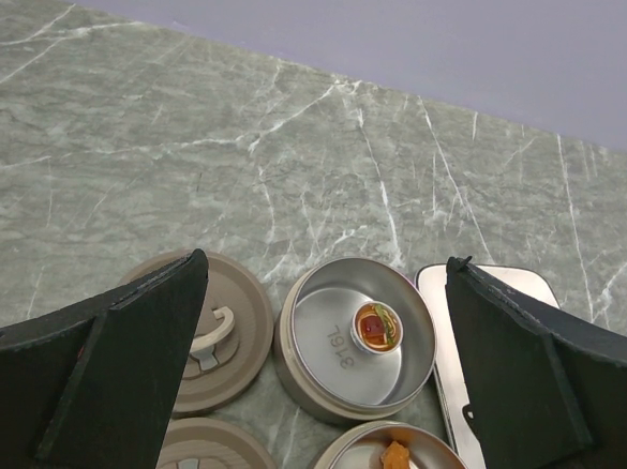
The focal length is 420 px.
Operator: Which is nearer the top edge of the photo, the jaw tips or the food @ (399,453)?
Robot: The jaw tips.
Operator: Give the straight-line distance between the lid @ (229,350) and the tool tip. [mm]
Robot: 175 mm.
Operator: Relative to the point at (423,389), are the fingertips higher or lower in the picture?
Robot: Higher.
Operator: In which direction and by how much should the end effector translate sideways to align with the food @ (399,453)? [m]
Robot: Right by 0.046 m.
